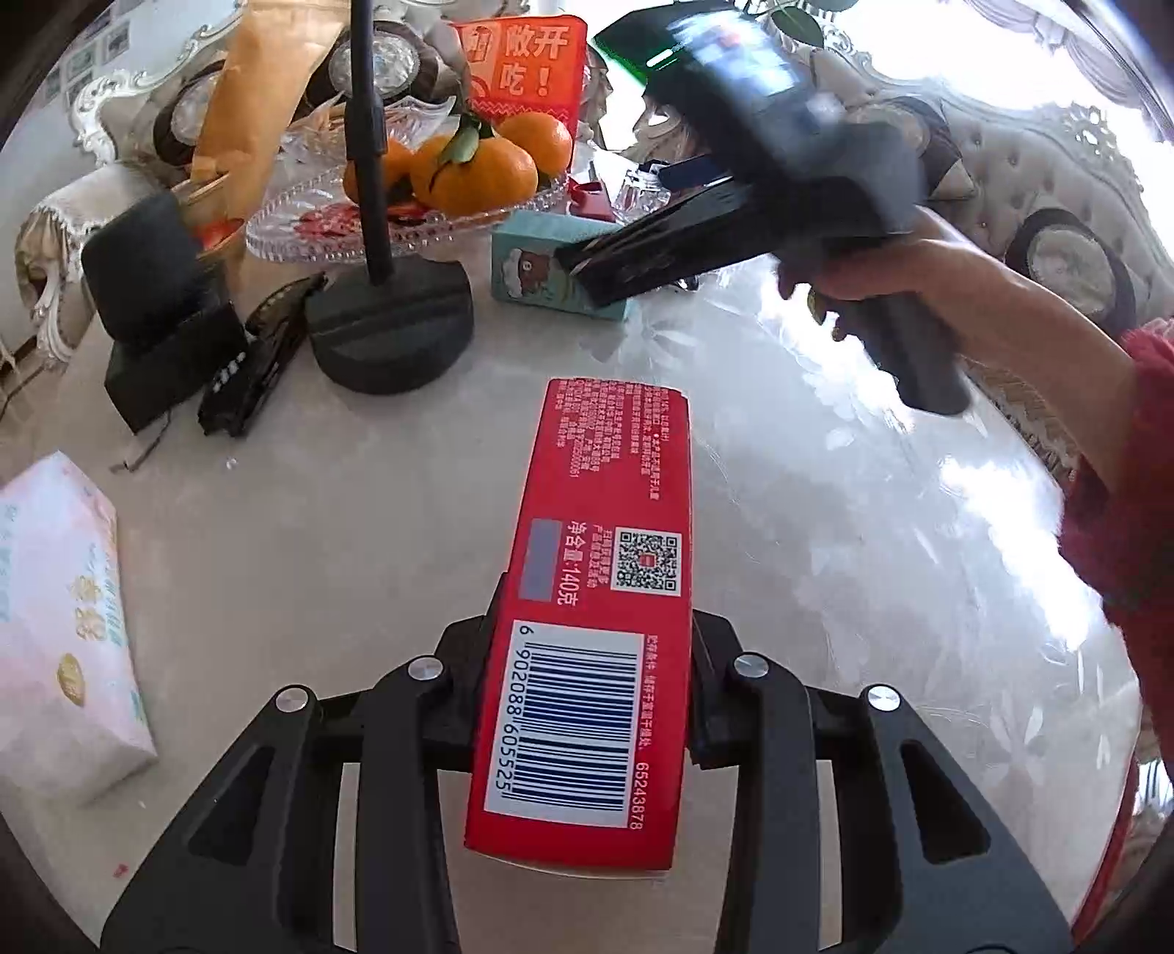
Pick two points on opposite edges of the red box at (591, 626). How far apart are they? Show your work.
Physical size ~ 3.6 cm
Endpoints: (492, 617), (692, 637)
Size in the image = sqrt((692 - 492)**2 + (637 - 617)**2) = 201 px
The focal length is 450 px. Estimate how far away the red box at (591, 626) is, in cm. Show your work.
Depth = focal length * physical size / size in the image = 450 * 3.6 / 201 = 8.1 cm
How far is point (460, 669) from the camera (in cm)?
8.0
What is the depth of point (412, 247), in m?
0.246
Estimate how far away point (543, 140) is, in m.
0.284
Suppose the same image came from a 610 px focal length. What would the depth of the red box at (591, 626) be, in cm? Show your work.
Depth = focal length * physical size / size in the image = 610 * 3.6 / 201 = 10.9 cm
